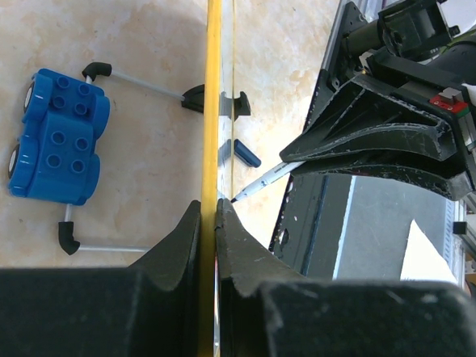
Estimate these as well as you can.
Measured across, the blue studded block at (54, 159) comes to 5 cm.
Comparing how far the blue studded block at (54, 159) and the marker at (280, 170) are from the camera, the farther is the marker.
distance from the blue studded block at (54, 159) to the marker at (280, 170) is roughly 17 cm
